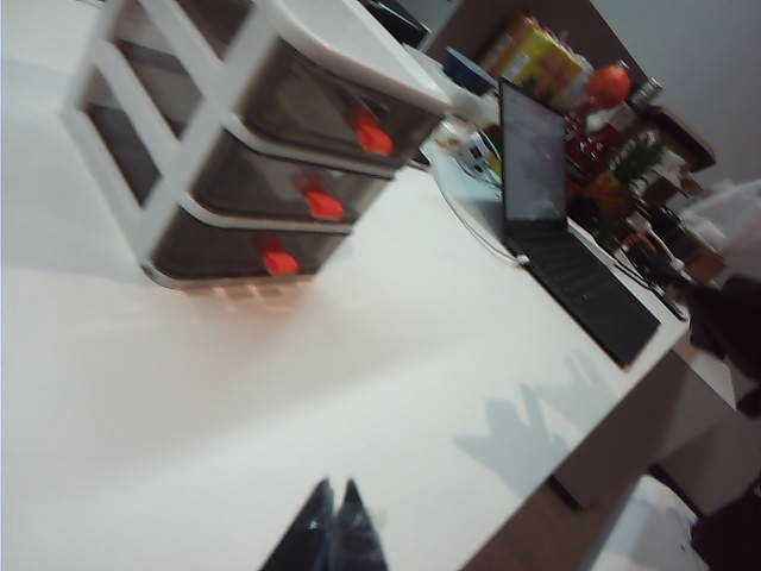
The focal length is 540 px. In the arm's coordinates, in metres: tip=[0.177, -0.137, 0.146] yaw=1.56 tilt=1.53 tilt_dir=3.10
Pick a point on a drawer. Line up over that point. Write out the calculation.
Drawer: at (241, 183)
Spot straight below the gripper: below the image
Offset right in the image ≈ -0.047 m
Offset up in the image ≈ 0.199 m
Image right, in the arm's axes = (cos(yaw), sin(yaw)) = (cos(1.56), sin(1.56)) = (0.011, 1.000)
Image up, in the arm's axes = (-sin(yaw), cos(yaw)) = (-1.000, 0.011)
Move = offset right * image right + offset up * image up = -0.047 * (0.011, 1.000) + 0.199 * (-1.000, 0.011) = (-0.200, -0.045) m
New position = tip + move = (0.177, -0.137) + (-0.200, -0.045) = (-0.023, -0.182) m
Distance to move = sqrt((-0.200)^2 + (-0.045)^2) = 0.205 m
Lined up before the move (within 0.02 m)? 0.205 >= 0.02, so no
